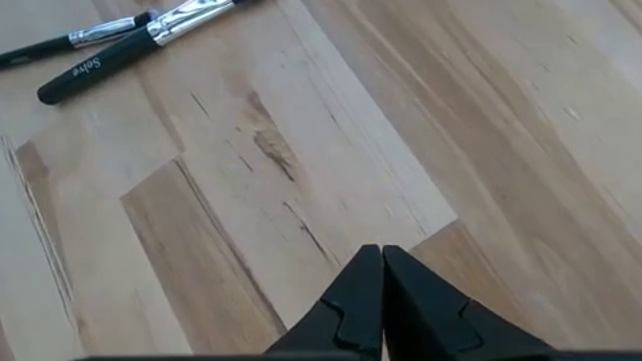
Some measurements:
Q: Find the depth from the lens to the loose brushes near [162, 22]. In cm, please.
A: ~22.8 cm
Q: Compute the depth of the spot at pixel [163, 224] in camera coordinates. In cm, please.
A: ~21.7 cm
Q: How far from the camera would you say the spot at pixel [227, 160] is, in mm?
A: ~214 mm
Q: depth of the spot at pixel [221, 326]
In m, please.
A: ~0.199 m
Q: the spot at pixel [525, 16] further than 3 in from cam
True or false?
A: true
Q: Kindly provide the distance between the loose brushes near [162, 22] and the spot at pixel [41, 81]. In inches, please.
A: ~3.4 in
